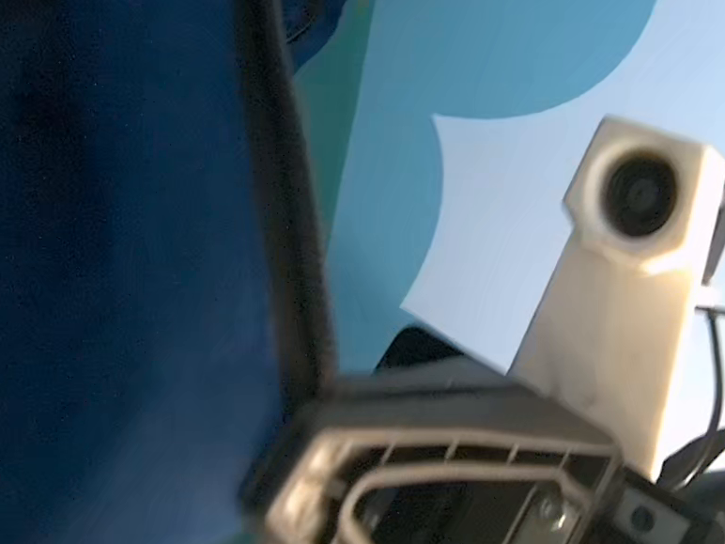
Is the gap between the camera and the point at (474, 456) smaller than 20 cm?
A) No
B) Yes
B) Yes
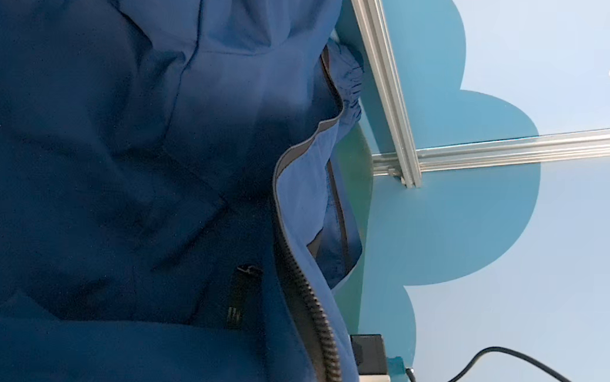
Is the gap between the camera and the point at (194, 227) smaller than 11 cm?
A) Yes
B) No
B) No
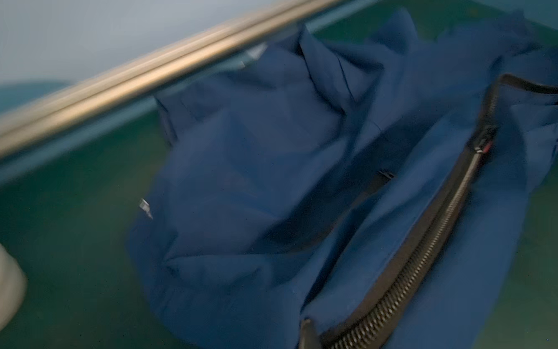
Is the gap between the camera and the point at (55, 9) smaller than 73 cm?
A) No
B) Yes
B) Yes
